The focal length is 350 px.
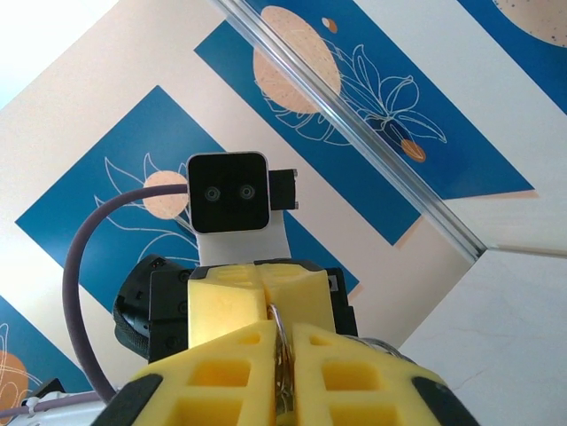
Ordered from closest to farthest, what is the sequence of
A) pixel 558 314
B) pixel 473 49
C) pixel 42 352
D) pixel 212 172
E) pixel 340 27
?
pixel 212 172 < pixel 473 49 < pixel 558 314 < pixel 340 27 < pixel 42 352

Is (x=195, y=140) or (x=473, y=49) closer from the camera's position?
(x=473, y=49)

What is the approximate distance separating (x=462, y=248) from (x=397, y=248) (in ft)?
0.494

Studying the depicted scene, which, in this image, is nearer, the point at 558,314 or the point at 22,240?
the point at 558,314

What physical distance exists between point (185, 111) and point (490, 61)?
57.9cm

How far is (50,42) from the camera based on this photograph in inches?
29.19

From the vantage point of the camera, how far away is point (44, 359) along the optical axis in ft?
2.346

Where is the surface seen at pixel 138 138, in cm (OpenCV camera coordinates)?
(-30.9, -16.0, 74.8)

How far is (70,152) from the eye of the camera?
73.5 cm

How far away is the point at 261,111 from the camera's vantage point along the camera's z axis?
770 millimetres

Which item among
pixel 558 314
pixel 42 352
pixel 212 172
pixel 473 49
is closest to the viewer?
pixel 212 172

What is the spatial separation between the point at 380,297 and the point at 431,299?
0.387 ft

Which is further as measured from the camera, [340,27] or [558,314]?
[340,27]

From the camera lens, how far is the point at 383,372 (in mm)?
66

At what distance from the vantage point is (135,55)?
0.755m

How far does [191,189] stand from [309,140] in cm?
62.4

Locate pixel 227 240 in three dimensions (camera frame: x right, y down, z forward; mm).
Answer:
(-28, 15, 182)

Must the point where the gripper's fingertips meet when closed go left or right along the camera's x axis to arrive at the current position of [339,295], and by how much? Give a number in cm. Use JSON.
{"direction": "right", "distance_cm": 2.8}

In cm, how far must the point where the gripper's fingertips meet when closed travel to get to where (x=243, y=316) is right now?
1.4

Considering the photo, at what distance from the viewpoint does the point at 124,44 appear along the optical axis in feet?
2.474

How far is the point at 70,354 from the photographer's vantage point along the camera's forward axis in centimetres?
71.9

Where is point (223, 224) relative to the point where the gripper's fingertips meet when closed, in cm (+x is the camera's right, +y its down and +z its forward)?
(-3.1, -2.7, 8.7)

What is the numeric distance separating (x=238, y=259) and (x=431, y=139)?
53.8 centimetres

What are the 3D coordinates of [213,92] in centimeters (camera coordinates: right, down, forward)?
(-14.9, -26.4, 76.4)

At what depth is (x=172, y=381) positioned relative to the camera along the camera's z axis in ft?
0.203

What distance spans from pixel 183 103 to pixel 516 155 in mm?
630

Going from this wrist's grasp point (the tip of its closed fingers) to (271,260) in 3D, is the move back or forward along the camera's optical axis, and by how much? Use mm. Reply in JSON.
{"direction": "forward", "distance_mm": 83}
